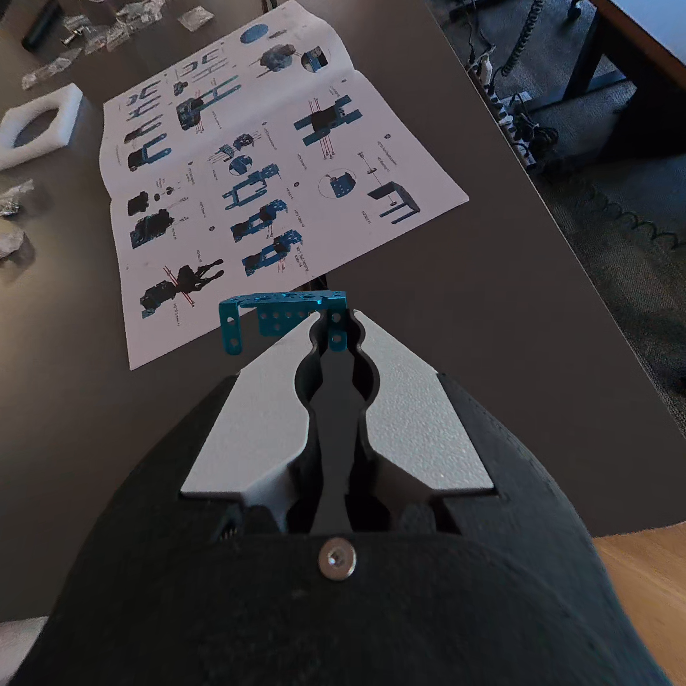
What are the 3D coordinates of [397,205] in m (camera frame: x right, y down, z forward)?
(0.042, -0.107, 0.242)

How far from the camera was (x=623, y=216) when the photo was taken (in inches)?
50.61

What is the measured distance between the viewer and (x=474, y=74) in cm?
172.0

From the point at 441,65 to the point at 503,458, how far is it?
0.363m

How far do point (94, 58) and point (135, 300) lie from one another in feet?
1.638

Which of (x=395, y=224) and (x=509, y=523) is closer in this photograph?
(x=509, y=523)

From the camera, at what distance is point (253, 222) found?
27.0 cm

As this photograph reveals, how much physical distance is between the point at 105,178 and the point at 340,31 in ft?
0.997

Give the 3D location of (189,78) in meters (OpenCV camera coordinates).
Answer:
(-0.188, -0.325, 0.381)

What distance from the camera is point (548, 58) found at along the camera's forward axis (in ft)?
5.572

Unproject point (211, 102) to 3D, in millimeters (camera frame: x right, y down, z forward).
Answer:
(-139, -255, 329)

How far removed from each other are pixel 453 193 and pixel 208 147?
253 millimetres

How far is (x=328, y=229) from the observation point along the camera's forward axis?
0.248 metres

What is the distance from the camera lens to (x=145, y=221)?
0.991 feet

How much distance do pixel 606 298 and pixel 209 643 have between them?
154.9 centimetres

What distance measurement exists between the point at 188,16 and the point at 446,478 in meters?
0.678

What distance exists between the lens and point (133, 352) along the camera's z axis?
24.8 centimetres

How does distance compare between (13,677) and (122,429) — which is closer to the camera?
(13,677)

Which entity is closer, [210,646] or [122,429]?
[210,646]

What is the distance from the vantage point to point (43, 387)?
257 millimetres

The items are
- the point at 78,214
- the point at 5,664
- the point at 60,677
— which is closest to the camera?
the point at 60,677

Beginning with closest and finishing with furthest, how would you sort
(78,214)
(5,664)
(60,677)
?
(60,677)
(5,664)
(78,214)

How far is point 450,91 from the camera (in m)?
0.274
